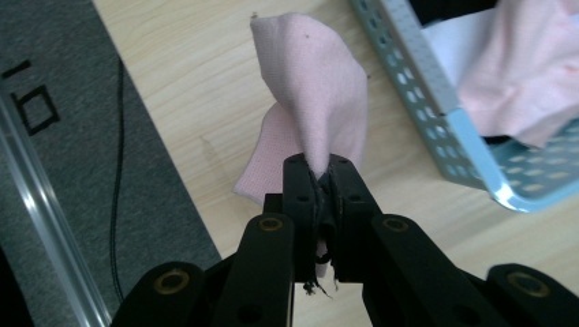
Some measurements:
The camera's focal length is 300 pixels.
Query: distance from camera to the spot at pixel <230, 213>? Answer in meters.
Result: Approximately 0.243 meters.
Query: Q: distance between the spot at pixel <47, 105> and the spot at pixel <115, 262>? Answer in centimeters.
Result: Approximately 52.2 centimeters.
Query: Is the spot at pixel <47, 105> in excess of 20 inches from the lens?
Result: Yes.
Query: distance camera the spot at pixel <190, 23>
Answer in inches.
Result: Approximately 9.5 inches.
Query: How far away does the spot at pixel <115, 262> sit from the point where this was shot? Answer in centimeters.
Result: Approximately 90.6 centimeters.
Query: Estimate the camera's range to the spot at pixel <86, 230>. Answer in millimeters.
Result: Approximately 903 millimeters.
